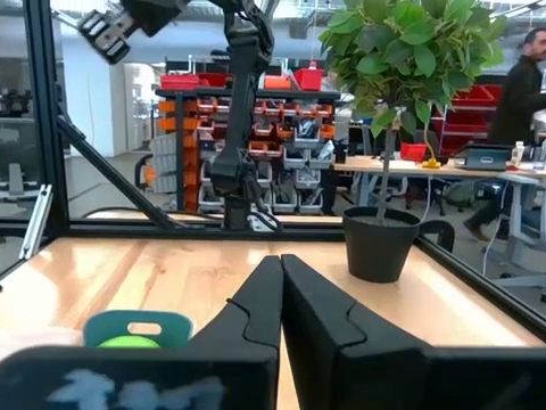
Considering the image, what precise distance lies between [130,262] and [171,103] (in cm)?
211.9

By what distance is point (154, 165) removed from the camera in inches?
105.91

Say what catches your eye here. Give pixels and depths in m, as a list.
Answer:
- table [418, 170]: 2.376 m

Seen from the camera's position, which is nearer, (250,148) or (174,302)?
(174,302)

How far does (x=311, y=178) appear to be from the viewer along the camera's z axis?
91.99 inches

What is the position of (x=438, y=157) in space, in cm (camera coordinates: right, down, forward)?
(112.8, -32.4, 262.6)

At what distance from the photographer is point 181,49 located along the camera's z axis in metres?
4.264

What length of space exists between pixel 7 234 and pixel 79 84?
4.406 m

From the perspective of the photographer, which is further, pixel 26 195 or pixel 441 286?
pixel 26 195

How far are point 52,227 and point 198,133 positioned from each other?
1917mm

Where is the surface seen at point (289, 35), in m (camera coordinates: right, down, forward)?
(0.192, -2.070, 4.547)

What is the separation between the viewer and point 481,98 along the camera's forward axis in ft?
13.308

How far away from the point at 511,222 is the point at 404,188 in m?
1.387

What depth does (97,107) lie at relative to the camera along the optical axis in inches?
174.35

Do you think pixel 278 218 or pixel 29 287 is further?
pixel 278 218

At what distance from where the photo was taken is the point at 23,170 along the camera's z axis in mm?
2853

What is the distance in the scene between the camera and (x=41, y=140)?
2.095 feet

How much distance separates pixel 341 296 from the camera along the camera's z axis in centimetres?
7.7
